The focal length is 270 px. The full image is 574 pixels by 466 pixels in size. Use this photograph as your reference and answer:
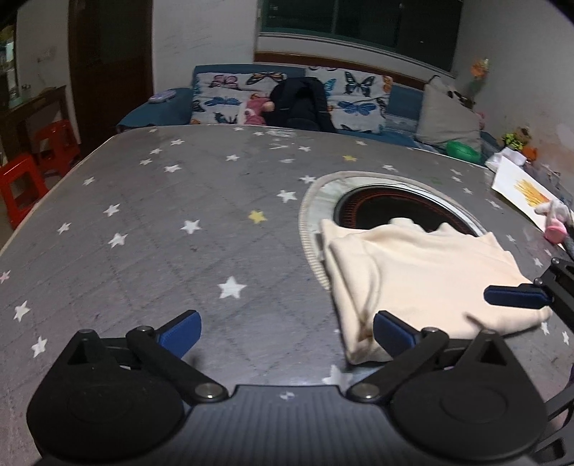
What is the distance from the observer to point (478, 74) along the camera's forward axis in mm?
1429

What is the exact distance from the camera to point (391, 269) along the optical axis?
25.0cm

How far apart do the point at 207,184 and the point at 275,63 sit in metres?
1.901

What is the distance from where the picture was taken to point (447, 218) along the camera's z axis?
35.9cm

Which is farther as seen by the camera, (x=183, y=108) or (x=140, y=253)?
(x=183, y=108)

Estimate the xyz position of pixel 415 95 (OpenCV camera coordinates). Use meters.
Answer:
(0.944, -1.126, 1.578)

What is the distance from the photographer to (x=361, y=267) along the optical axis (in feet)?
0.766

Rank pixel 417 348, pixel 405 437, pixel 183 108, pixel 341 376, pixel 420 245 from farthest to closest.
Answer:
pixel 183 108 → pixel 420 245 → pixel 341 376 → pixel 417 348 → pixel 405 437

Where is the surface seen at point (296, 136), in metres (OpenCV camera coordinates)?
(0.018, -0.227, 0.515)

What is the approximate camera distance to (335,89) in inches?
58.94

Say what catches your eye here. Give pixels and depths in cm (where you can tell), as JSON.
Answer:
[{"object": "round black cooktop", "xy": [390, 208], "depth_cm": 35.6}, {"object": "cream garment", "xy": [423, 280], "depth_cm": 25.1}, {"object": "butterfly-print sofa", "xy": [357, 98], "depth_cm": 151.6}, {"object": "grey star-patterned tablecloth", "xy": [179, 222], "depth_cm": 28.5}, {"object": "pink toy", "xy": [555, 222]}]

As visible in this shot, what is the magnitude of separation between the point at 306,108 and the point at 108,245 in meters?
1.319

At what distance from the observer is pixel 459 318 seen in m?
0.210

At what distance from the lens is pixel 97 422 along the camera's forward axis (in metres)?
0.038

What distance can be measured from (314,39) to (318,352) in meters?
2.498

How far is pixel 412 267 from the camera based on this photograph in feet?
0.864

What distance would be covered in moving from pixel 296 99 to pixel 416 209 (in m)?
1.161

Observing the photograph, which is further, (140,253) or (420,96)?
(420,96)
